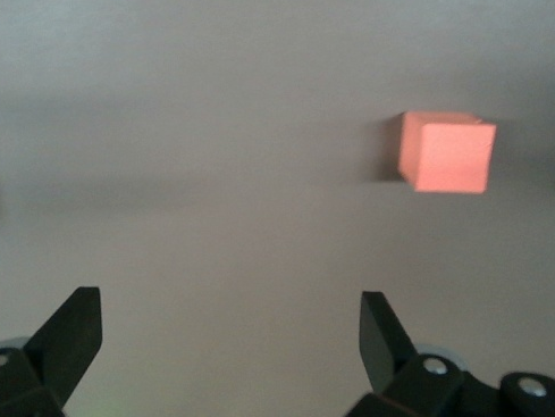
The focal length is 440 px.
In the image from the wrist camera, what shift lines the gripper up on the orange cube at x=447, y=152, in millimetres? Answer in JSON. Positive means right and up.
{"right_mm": 169, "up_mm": 41}
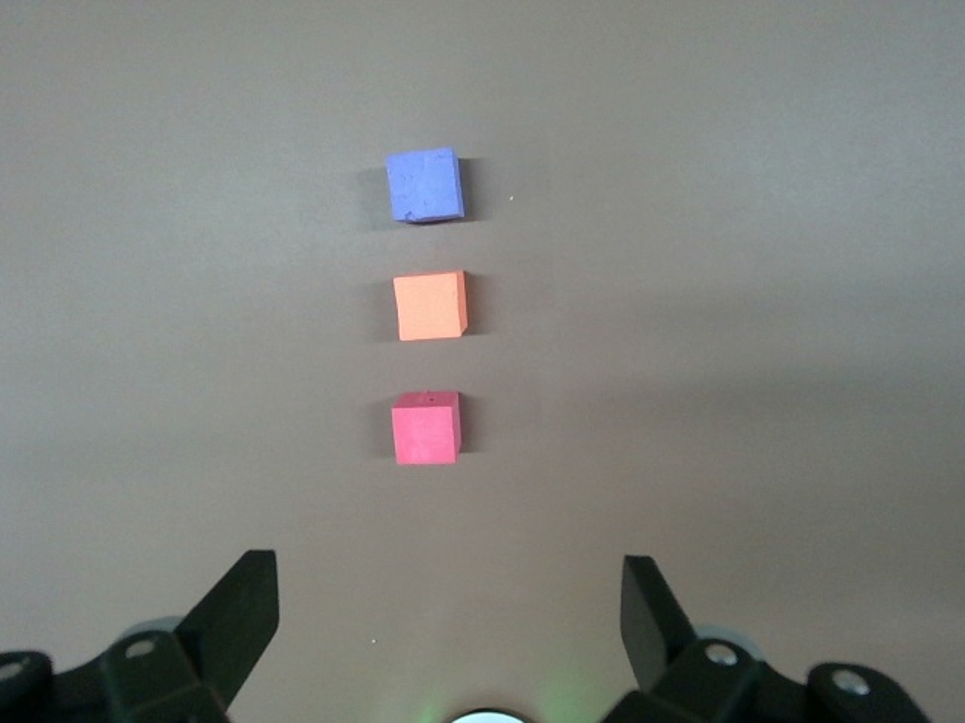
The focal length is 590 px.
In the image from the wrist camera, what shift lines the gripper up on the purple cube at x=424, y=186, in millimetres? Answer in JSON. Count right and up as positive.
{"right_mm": -48, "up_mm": 195}
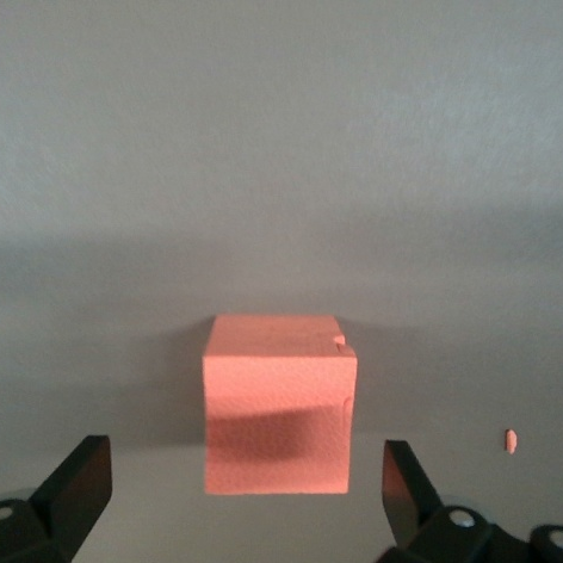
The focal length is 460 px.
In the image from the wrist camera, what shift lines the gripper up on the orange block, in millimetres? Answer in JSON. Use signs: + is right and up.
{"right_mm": 12, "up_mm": 17}
